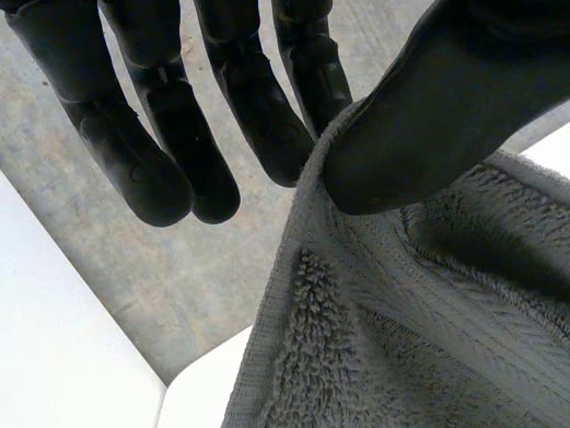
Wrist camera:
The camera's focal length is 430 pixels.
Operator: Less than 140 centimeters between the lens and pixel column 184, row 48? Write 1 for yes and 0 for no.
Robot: 1
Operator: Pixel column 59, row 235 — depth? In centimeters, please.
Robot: 63.8 centimeters.
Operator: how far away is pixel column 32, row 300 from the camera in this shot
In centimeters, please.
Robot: 50.3 centimeters.
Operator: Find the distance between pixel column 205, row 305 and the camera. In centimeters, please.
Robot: 68.3 centimeters.
